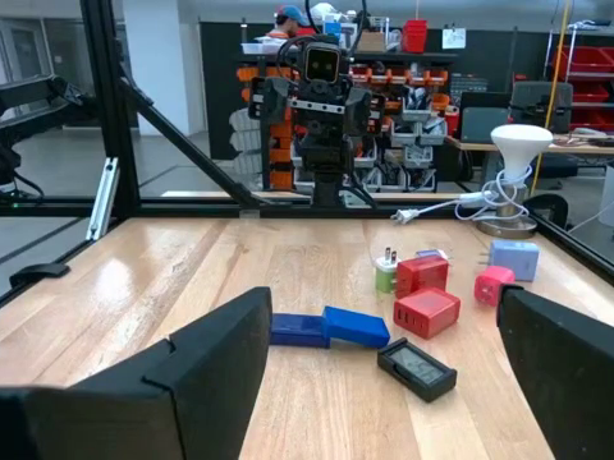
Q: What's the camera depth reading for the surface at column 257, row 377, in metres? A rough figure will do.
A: 0.1 metres
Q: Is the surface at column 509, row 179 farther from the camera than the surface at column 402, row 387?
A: yep
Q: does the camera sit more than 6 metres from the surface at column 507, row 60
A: nope
